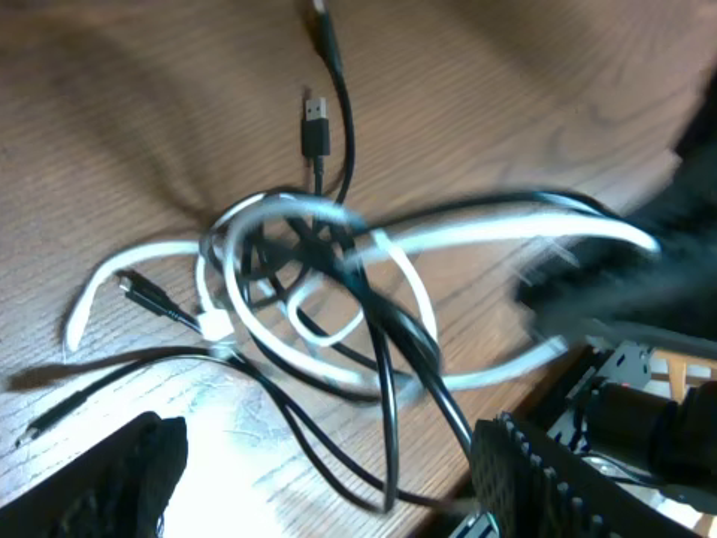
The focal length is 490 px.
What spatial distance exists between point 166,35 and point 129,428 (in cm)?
22.0

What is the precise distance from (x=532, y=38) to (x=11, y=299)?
40.9 cm

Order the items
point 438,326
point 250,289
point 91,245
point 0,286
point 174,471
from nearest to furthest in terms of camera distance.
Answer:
point 174,471 < point 0,286 < point 91,245 < point 250,289 < point 438,326

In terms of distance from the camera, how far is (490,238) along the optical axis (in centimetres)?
39.2

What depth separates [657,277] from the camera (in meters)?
0.130

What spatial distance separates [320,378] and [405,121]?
0.180 m

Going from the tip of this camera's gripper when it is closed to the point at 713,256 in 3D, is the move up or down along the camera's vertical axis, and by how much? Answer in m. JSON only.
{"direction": "up", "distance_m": 0.037}

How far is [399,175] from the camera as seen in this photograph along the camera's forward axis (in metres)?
0.331

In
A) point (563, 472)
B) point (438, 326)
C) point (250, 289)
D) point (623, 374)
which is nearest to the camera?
point (563, 472)

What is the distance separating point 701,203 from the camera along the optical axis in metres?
0.127

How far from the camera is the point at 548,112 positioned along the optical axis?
42.2 centimetres

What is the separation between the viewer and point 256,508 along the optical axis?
0.938ft

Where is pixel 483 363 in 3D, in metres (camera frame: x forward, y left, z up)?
(0.398, -0.100, -0.077)

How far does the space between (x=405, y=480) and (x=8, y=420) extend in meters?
0.258

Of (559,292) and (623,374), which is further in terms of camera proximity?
(623,374)

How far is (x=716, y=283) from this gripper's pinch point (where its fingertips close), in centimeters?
10.9

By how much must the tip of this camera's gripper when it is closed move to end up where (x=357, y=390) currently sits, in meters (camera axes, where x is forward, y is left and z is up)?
(0.229, -0.005, -0.047)

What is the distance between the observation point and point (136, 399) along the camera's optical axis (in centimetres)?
24.1

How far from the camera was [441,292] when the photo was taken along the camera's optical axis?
0.363m

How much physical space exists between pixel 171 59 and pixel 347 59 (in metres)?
0.109

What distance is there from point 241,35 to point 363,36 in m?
0.084

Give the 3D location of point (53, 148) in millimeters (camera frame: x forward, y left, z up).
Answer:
(211, 139, 55)

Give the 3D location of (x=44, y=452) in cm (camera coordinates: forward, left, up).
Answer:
(21.8, 14.8, -8.6)

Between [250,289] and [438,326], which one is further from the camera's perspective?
[438,326]

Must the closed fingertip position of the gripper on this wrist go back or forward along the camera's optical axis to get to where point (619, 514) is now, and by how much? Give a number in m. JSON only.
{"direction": "back", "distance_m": 0.034}

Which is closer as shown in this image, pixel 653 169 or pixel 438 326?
pixel 438 326

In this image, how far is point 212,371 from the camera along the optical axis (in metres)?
0.264
